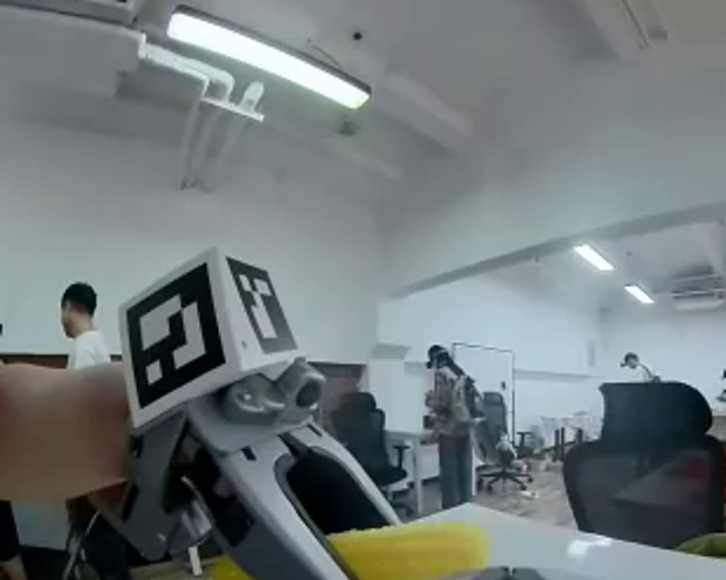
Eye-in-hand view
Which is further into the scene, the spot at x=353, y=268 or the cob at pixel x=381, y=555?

The spot at x=353, y=268

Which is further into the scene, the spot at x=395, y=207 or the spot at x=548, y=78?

The spot at x=395, y=207

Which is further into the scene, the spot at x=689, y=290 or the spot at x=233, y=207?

The spot at x=689, y=290

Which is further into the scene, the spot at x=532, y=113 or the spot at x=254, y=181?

The spot at x=254, y=181

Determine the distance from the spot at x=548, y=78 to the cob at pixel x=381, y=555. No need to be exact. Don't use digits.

Ten feet

